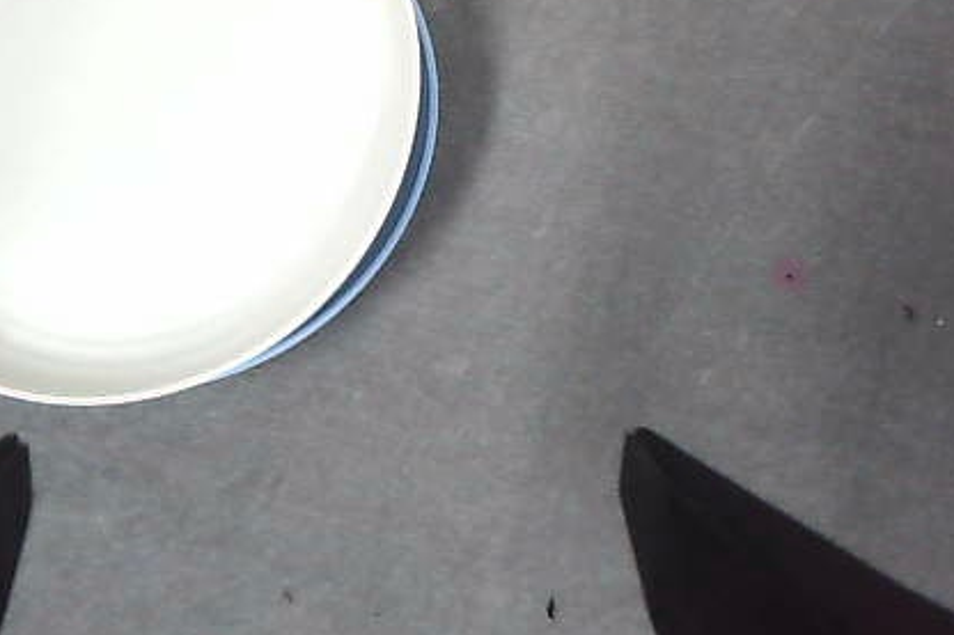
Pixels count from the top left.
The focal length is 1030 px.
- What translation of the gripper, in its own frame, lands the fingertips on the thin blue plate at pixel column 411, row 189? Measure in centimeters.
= 2.8 right / 4.4 down / 22.2 forward
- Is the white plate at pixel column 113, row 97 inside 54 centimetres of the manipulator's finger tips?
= Yes
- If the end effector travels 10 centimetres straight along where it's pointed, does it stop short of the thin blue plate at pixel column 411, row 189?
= Yes
